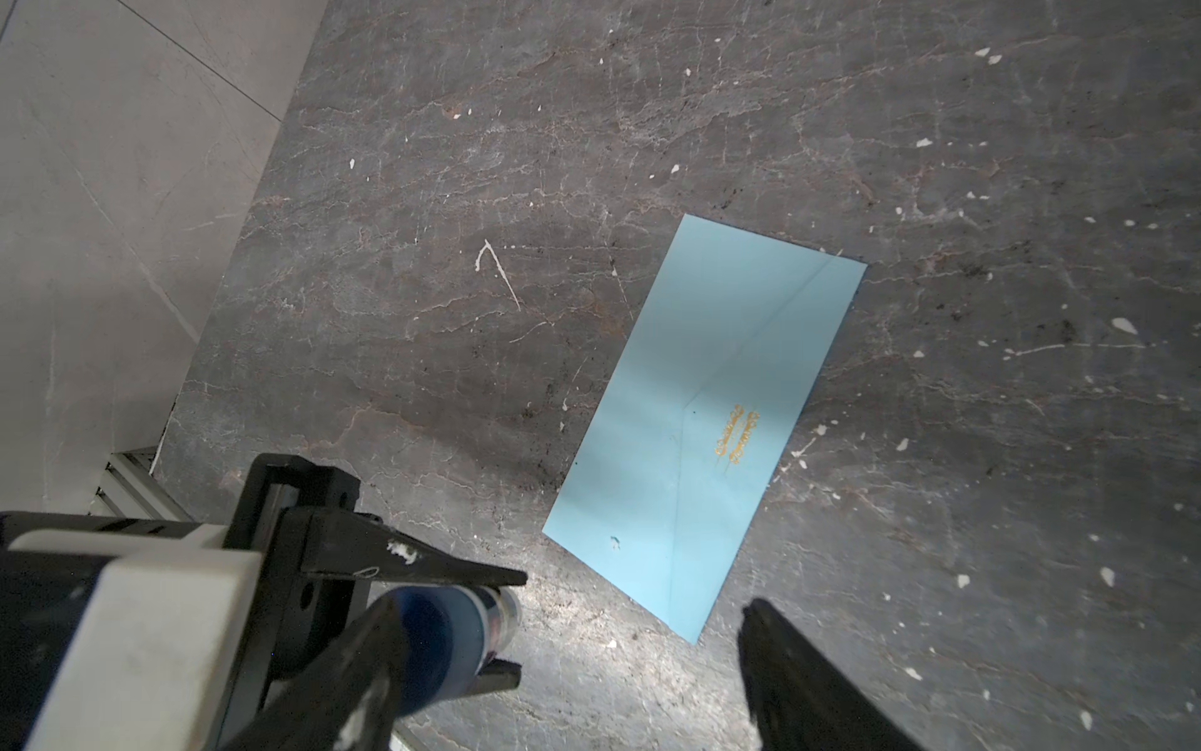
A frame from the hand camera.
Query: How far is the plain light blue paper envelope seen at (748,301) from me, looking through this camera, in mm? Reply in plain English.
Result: Measured from the camera, the plain light blue paper envelope seen at (748,301) is 255 mm away.
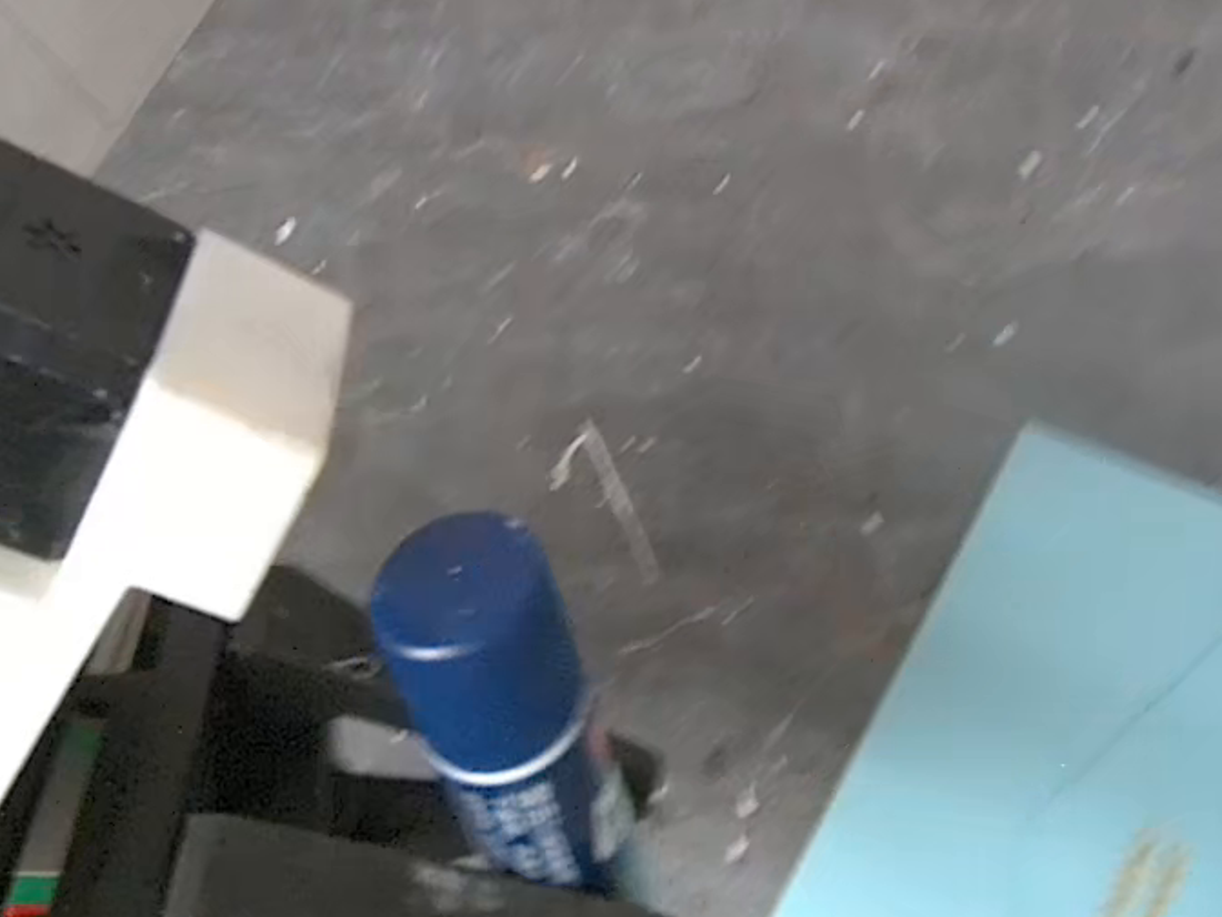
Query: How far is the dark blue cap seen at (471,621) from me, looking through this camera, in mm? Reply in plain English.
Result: Measured from the camera, the dark blue cap seen at (471,621) is 158 mm away.
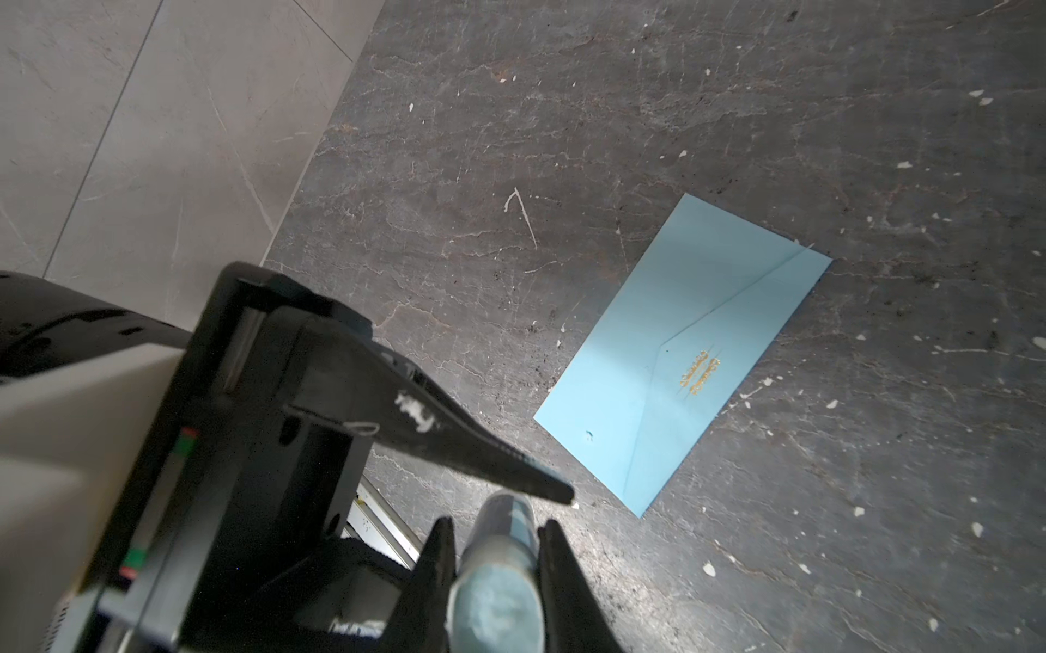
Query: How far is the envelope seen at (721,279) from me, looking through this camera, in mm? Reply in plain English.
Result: Measured from the camera, the envelope seen at (721,279) is 281 mm away.
